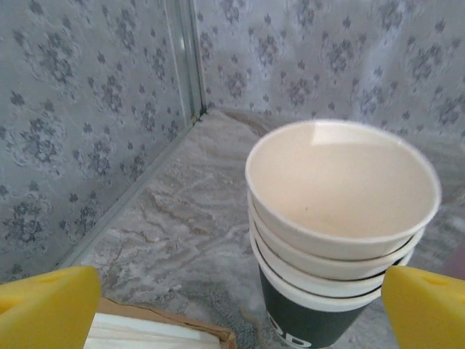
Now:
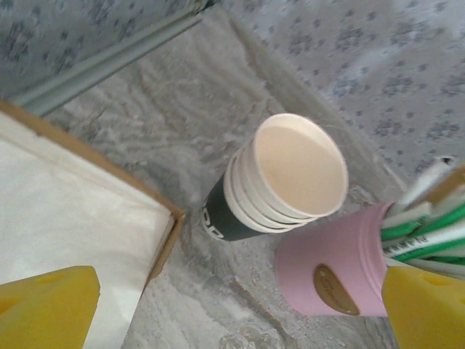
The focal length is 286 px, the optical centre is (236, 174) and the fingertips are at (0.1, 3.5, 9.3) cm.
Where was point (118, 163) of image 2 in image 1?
[148, 299]
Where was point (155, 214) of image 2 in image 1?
[200, 347]
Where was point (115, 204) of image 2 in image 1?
out of view
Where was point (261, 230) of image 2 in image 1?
[355, 305]
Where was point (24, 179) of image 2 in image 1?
out of view
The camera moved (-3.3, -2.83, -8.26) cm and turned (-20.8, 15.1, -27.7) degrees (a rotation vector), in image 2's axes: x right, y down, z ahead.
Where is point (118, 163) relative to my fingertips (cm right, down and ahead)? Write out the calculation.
In image 1: (148, 299)
Lens distortion: small
Without the rotation = (148, 299) rotated by (20.8, -15.1, 27.7) degrees = (38, 124)
Parallax in x = 38 − 118 = -80 px
Pixels from centre = 38 − 236 = -198 px
Depth = (focal length × move right − pixels from centre × move ahead) / parallax = (286 × (-3.3) − (-198) × (-8.26)) / (-80) = (-943.8 − 1635.48) / (-80) = -2579.28 / (-80) = 32.2 cm
Right of the camera = (x − centre x) × depth / focal length = (118 − 236) × 32.2 / 286 = -13.3 cm
Down from the camera = (y − centre y) × depth / focal length = (163 − 174) × 32.2 / 286 = -1.2 cm
From the fingertips = (right, down, depth) − fingertips = (-13.3, -1.2, 32.2) − (0.1, 3.5, 9.3) = (-13.4, -4.7, 22.9) cm
Between the fingers? no
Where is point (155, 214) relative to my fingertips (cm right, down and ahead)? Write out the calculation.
In image 1: (200, 347)
Lens distortion: small
Without the rotation = (200, 347) rotated by (20.8, -15.1, 27.7) degrees = (78, 188)
Parallax in x = 78 − 155 = -77 px
Pixels from centre = 78 − 236 = -158 px
Depth = (focal length × move right − pixels from centre × move ahead) / parallax = (286 × (-3.3) − (-158) × (-8.26)) / (-77) = (-943.8 − 1305.08) / (-77) = -2248.88 / (-77) = 29.2 cm
Right of the camera = (x − centre x) × depth / focal length = (155 − 236) × 29.2 / 286 = -8.3 cm
Down from the camera = (y − centre y) × depth / focal length = (214 − 174) × 29.2 / 286 = 4.1 cm
From the fingertips = (right, down, depth) − fingertips = (-8.3, 4.1, 29.2) − (0.1, 3.5, 9.3) = (-8.4, 0.6, 19.9) cm
Between the fingers? no
